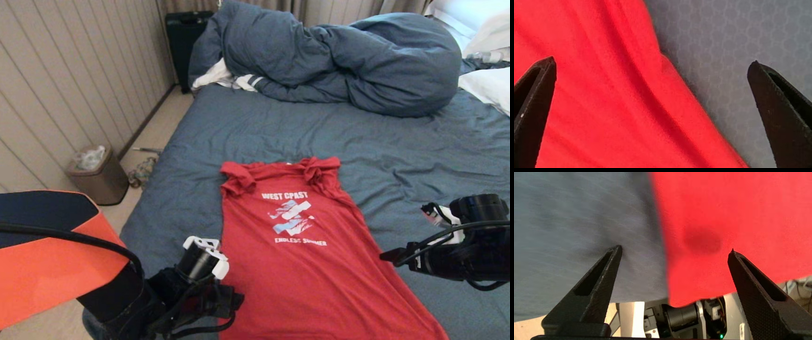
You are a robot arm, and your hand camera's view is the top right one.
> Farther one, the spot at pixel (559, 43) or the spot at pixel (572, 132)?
spot at pixel (572, 132)
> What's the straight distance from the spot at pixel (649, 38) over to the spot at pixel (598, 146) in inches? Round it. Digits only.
4
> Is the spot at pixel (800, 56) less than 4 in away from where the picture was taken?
No.
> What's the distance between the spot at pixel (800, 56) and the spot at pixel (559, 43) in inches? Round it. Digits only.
6
